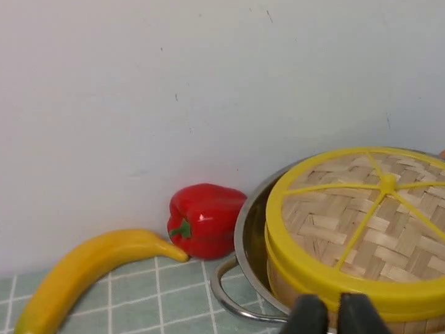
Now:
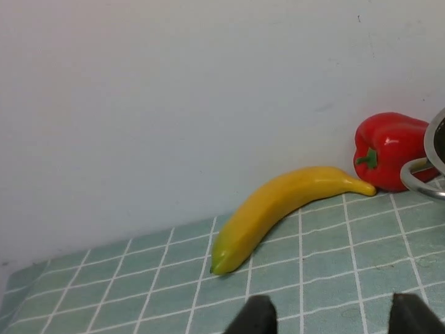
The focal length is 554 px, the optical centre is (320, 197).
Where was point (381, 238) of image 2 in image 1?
[191, 317]
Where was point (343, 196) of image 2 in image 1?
[156, 260]
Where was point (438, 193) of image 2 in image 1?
[240, 312]
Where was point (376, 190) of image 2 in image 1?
[189, 257]
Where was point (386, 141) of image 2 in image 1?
[200, 218]
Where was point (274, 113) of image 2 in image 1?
[84, 179]
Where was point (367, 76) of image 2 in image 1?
[182, 149]
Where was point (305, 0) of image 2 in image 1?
[120, 80]
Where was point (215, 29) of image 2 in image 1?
[18, 101]
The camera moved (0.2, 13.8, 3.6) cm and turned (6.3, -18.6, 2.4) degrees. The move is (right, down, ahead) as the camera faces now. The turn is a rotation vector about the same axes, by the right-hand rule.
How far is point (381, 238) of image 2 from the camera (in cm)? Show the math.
Match in image 1: (191, 317)
Lens distortion: small
Corrected for the turn = (191, 317) rotated by (-6.3, 18.6, -2.4) degrees = (379, 381)
Parallax in y = 381 − 238 = 143 px
Pixels from centre = 381 − 197 = 184 px
Depth = (focal length × move down − pixels from centre × move ahead) / parallax = (554 × 13.8 − 184 × 3.6) / 143 = (7645.2 − 662.4) / 143 = 6982.8 / 143 = 48.8 cm
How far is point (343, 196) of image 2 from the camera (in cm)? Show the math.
Match in image 1: (156, 260)
Lens distortion: small
Corrected for the turn = (156, 260) rotated by (-6.3, 18.6, -2.4) degrees = (343, 322)
Parallax in y = 322 − 196 = 126 px
Pixels from centre = 322 − 197 = 125 px
Depth = (focal length × move down − pixels from centre × move ahead) / parallax = (554 × 13.8 − 125 × 3.6) / 126 = (7645.2 − 450) / 126 = 7195.2 / 126 = 57.1 cm
